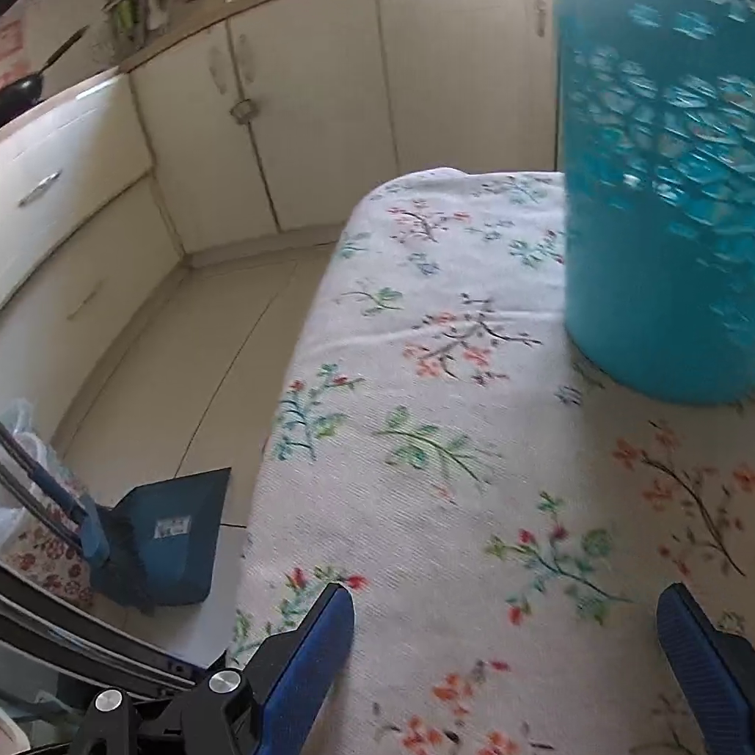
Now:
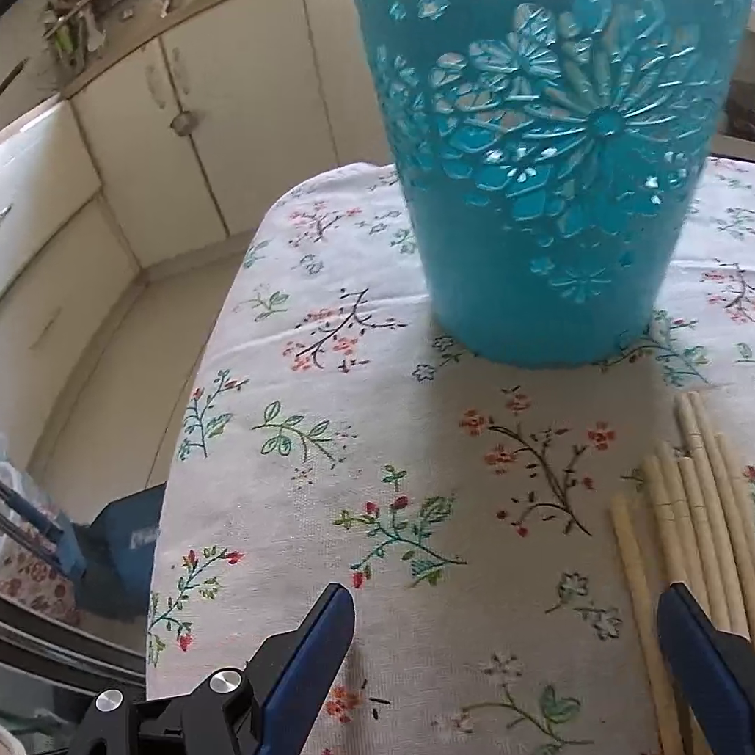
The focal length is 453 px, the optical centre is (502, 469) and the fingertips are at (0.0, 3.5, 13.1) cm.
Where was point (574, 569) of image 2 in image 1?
[731, 608]
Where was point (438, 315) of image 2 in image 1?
[575, 336]
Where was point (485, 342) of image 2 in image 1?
[634, 372]
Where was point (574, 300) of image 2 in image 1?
[738, 343]
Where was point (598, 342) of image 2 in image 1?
[738, 385]
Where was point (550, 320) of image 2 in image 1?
[706, 358]
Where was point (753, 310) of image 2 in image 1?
out of view
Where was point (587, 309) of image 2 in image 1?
[744, 353]
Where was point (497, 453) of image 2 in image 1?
[654, 488]
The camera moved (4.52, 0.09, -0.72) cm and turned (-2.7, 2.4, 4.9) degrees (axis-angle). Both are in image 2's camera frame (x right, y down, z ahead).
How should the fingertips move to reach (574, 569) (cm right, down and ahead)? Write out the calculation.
Same point in image 1: (731, 608)
Lens distortion: too large to triangulate
Depth ≈ 12.9 cm
Right of the camera = (x - centre x) × depth / focal length = (574 - 502) × 12.9 / 453 = 2.1 cm
Down from the camera = (y - centre y) × depth / focal length = (569 - 469) × 12.9 / 453 = 2.8 cm
Offset = (right, down, depth) - fingertips = (2.1, 2.8, 12.9) - (0.0, 3.5, 13.1) = (2.1, -0.7, -0.2) cm
Would the fingertips close on that exact spot? maybe
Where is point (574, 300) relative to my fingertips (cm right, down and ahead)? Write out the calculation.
Same point in image 1: (738, 343)
Lens distortion: too large to triangulate
Depth ≈ 13.9 cm
Right of the camera ≈ 2.3 cm
Down from the camera ≈ -5.5 cm
Offset = (right, down, depth) - fingertips = (2.3, -5.5, 13.9) - (0.0, 3.5, 13.1) = (2.3, -9.0, 0.8) cm
Would the fingertips close on that exact spot? no
